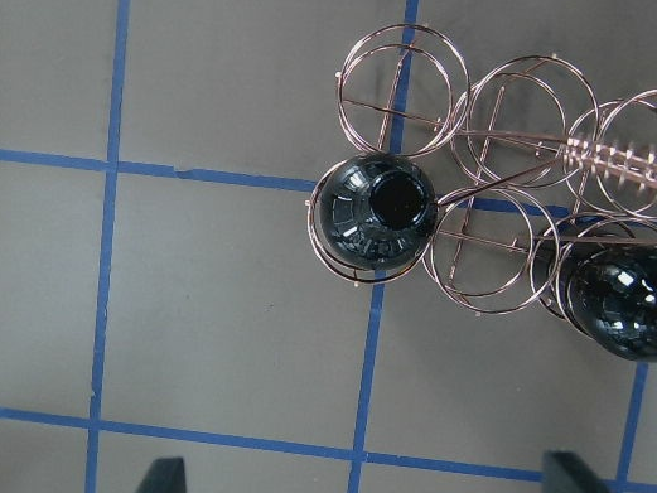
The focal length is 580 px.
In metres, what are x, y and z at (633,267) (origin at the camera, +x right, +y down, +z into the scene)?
(0.179, 0.013, 0.344)

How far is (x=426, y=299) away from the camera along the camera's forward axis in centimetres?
51.2

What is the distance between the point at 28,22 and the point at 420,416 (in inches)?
19.13

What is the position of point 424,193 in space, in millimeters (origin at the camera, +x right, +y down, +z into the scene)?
(41, -23, 251)

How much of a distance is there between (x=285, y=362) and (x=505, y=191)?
0.798ft

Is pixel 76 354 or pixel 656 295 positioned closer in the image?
pixel 656 295

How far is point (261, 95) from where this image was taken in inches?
19.54

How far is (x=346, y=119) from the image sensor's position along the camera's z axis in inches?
18.79

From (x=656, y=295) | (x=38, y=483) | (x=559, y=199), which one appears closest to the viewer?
(x=656, y=295)

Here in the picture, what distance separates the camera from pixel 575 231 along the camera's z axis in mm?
465

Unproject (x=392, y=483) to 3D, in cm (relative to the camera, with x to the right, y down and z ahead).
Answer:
(5.9, 21.7, 53.3)

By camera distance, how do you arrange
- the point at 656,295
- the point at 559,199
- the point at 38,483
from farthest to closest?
the point at 38,483, the point at 559,199, the point at 656,295

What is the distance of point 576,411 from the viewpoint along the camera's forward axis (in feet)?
1.704

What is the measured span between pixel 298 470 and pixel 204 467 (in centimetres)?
8.7

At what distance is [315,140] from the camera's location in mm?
500

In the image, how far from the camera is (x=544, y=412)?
20.49 inches

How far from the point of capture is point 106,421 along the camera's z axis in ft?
1.756

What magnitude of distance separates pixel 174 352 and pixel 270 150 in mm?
201

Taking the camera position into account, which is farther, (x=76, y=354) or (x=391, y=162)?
(x=76, y=354)

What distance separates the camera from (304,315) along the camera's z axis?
1.697 ft

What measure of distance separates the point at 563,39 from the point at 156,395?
1.537ft

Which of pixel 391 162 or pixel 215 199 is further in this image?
pixel 215 199

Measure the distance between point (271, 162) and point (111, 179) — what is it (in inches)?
5.59
